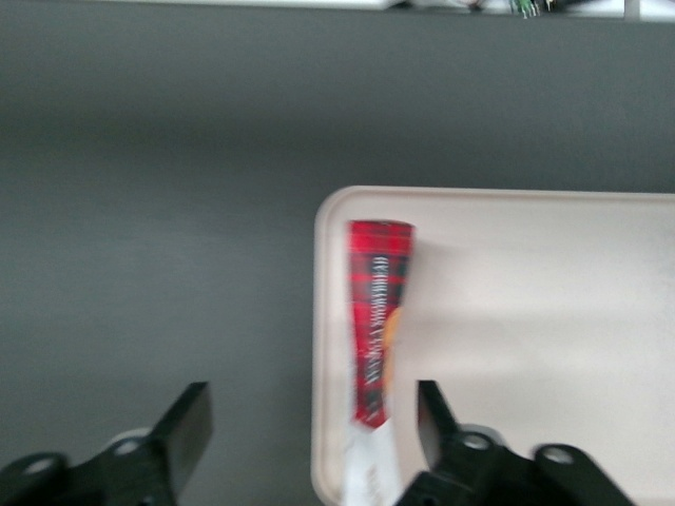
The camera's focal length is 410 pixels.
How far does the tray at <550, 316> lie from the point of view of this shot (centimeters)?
I'd say 34.0cm.
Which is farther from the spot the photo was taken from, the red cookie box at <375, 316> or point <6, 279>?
My answer is point <6, 279>.
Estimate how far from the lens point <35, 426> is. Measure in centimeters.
Its depth is about 32.5cm.
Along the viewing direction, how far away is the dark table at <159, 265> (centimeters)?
The depth is 33.4cm.
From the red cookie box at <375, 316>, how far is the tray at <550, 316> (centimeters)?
18.6cm or so.
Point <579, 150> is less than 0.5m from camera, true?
Yes.
